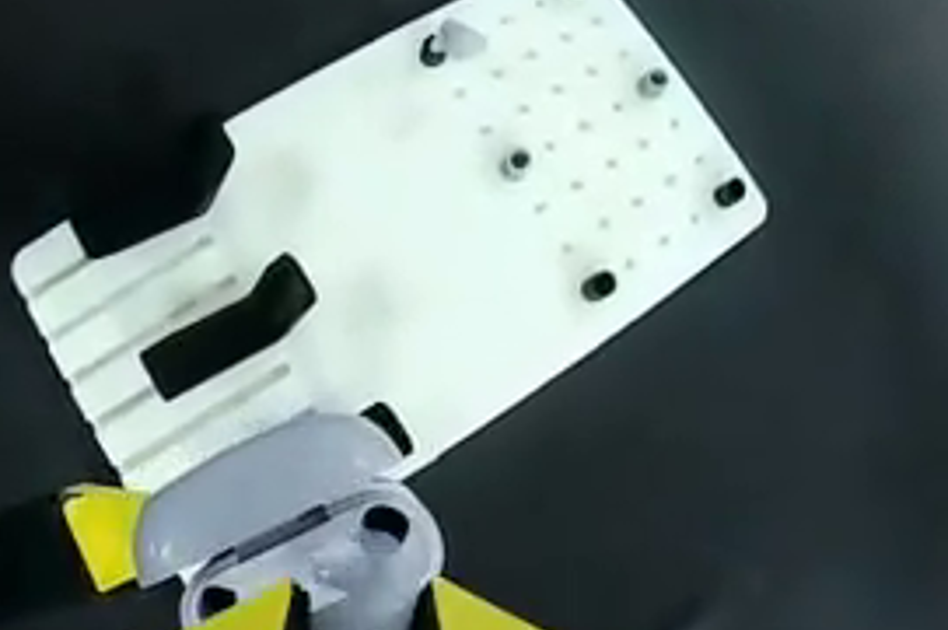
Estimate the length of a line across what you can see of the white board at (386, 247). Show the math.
True span ≈ 15.8 cm
Endpoints: (290, 89), (492, 421)
Span in pixels = √((492 − 290)² + (421 − 89)²) = 389 px
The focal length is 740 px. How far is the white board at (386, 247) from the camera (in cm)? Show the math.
Depth = focal length × true span / span in pixels = 740 × 15.8 / 389 = 30.1 cm
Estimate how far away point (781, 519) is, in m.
0.292
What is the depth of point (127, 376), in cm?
27.5
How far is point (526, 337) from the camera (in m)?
0.289
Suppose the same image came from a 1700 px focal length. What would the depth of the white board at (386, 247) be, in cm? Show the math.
Depth = focal length × true span / span in pixels = 1700 × 15.8 / 389 = 69.0 cm
